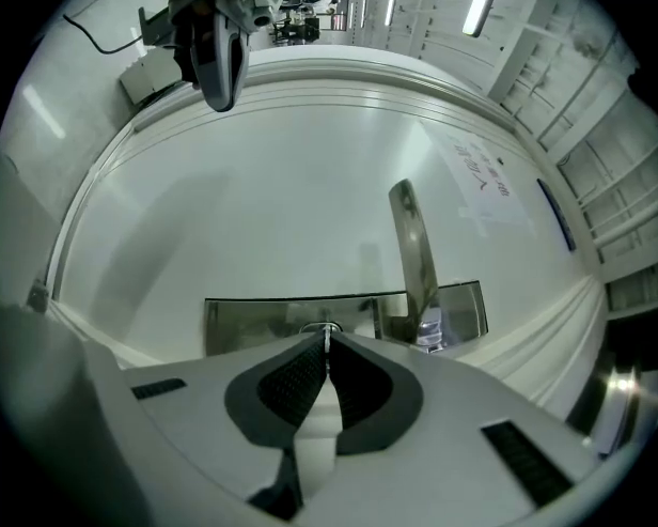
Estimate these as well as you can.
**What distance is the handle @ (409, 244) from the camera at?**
11.8 cm

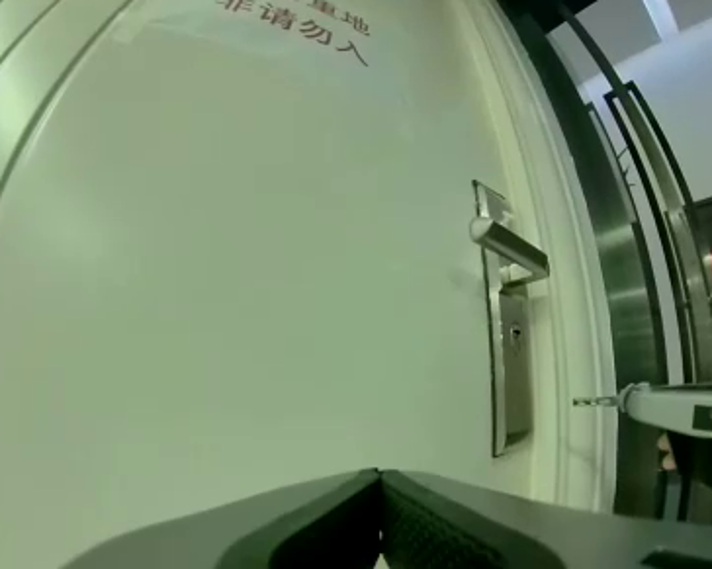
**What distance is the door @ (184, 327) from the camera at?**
16.9 cm

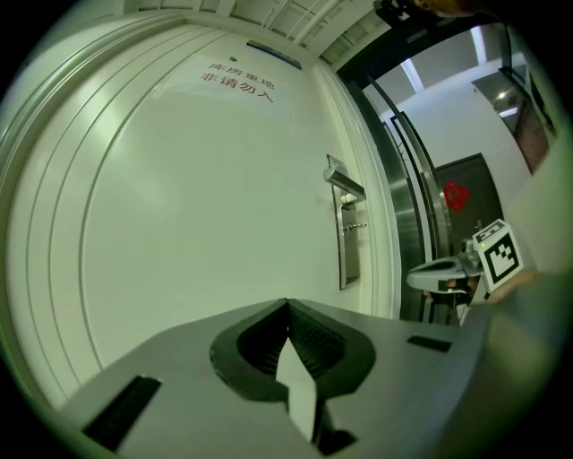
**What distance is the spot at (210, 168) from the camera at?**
17.2 cm

